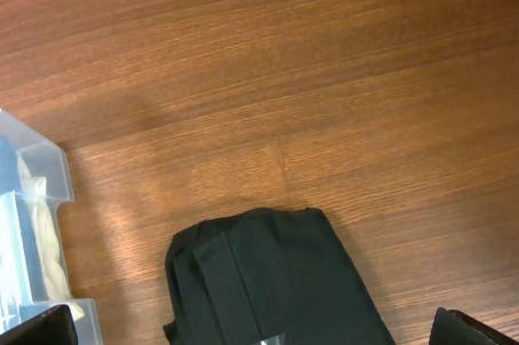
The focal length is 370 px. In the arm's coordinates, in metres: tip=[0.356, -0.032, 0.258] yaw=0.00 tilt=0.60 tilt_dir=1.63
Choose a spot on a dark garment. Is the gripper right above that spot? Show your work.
Dark garment: at (263, 277)
Where the gripper would land: (273, 274)
Gap right in the picture ≈ -0.009 m
Gap up in the picture ≈ -0.002 m
Picture right, in the arm's axes = (cos(yaw), sin(yaw)) = (cos(0.00), sin(0.00)) = (1.000, 0.000)
Picture up, in the arm's axes = (-sin(yaw), cos(yaw)) = (0.000, 1.000)
Move = gap right * picture right + gap up * picture up = -0.009 * (1.000, 0.000) + (-0.002) * (0.000, 1.000) = (-0.009, -0.002) m
Target = tip + move = (0.356, -0.032) + (-0.009, -0.002) = (0.347, -0.034) m
Distance to move = sqrt((-0.009)^2 + (-0.002)^2) = 0.009 m
Lined up (within 0.02 m)? 0.009 < 0.02, so yes
